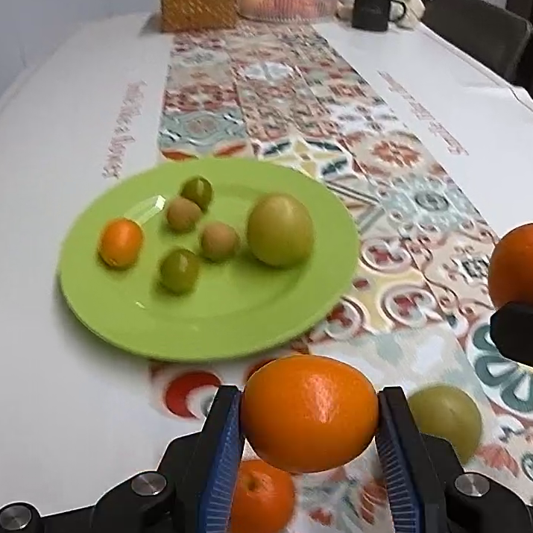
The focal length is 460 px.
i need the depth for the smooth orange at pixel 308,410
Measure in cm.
10.3 cm
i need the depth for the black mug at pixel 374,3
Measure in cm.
83.4 cm
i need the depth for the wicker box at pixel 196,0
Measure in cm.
77.5 cm
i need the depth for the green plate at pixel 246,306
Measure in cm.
29.7 cm
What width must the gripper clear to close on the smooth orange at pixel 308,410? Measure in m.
0.034 m
